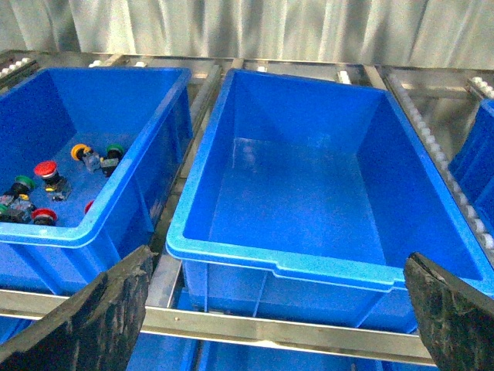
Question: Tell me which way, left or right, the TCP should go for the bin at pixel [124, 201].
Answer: I'm going with left.

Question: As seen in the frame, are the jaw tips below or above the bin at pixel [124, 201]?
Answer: The jaw tips appear below the bin at pixel [124, 201] in the frame.

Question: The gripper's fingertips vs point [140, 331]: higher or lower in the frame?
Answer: The gripper's fingertips are higher in the frame.

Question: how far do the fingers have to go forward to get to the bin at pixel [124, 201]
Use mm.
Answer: That'd be 268 millimetres.

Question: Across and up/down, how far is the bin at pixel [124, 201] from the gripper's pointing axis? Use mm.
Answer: Move 170 millimetres left and 147 millimetres down.

